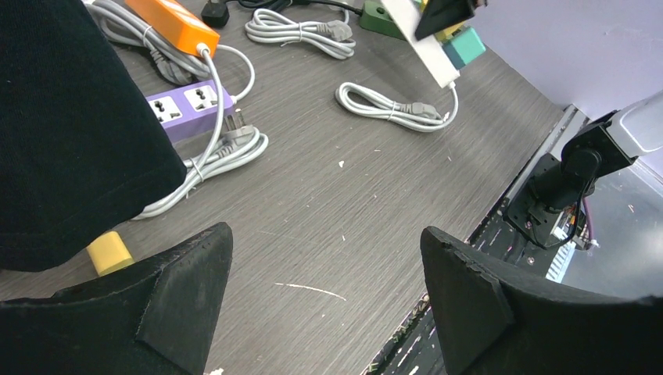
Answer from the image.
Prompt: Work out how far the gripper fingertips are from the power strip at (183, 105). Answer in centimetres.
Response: 31.3cm.

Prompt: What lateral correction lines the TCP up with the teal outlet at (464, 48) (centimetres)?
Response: Right by 18.8cm.

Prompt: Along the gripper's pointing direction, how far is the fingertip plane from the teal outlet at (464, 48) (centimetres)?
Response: 37.1cm.

